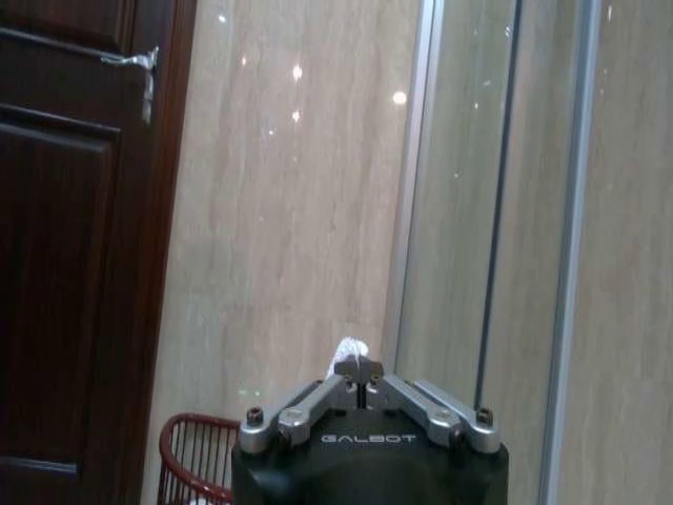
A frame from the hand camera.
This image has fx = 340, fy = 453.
Operator: The spot at column 602, row 383 is how far from the spot at column 616, row 386?
[1] 4.0 cm
[2] 1.9 cm
Robot: 1
Operator: Looking at this photo, what's the depth of the spot at column 611, row 51?
[1] 290.8 cm
[2] 541.0 cm
[3] 156.4 cm
[4] 84.1 cm
Robot: 4
Operator: Find the real distance, not the image one, between the spot at column 611, row 51 and the spot at column 408, row 20.
[1] 27.2 cm
[2] 51.6 cm
[3] 14.4 cm
Robot: 2
Operator: What depth would a depth sensor at the camera report for the spot at column 346, row 268?
[1] 26.2 cm
[2] 38.0 cm
[3] 79.6 cm
[4] 55.0 cm
Robot: 3
Operator: Looking at this photo, what's the depth of the spot at column 408, row 20?
[1] 80.9 cm
[2] 150.2 cm
Robot: 1
Operator: How far is the spot at column 616, row 386 from where the picture was taken?
[1] 44.5 cm
[2] 83.6 cm
Robot: 2
Operator: Could you tell me how far apart the spot at column 616, row 54 and the spot at column 346, row 268 really are?
[1] 38.1 cm
[2] 78.8 cm
[3] 163.1 cm
[4] 337.6 cm
Robot: 2
Operator: What's the distance from my viewpoint to the spot at column 602, row 383?
[1] 83.2 cm
[2] 261.6 cm
[3] 147.5 cm
Robot: 1
